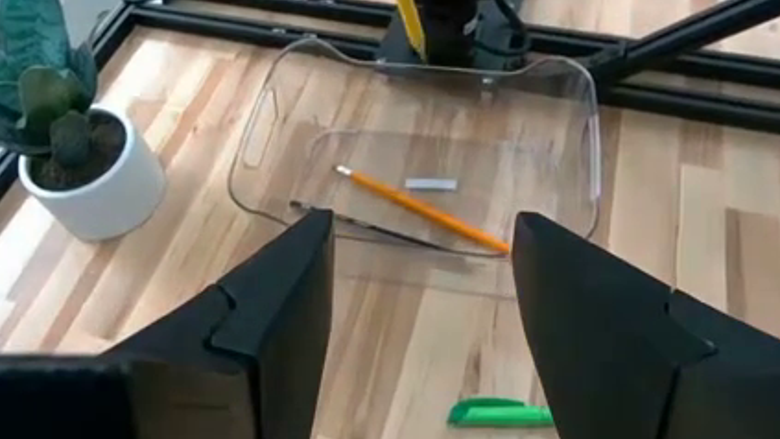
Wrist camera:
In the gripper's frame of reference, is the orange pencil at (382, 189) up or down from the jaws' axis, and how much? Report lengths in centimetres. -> down by 16.8 centimetres
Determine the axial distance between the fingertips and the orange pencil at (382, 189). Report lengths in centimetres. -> 38.6 centimetres
